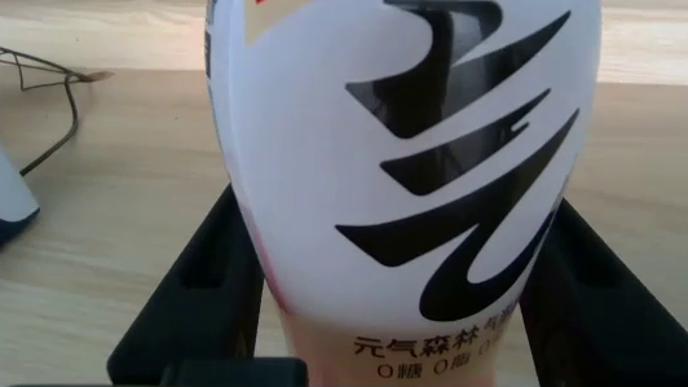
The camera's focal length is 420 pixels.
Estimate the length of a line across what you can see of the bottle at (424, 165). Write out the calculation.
True span ≈ 5.9 cm
Opposite edges: (226, 165), (572, 165)
Span in the image = 572 - 226 = 346 px
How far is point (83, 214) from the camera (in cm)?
34.0
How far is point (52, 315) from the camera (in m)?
0.254
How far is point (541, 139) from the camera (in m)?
0.066
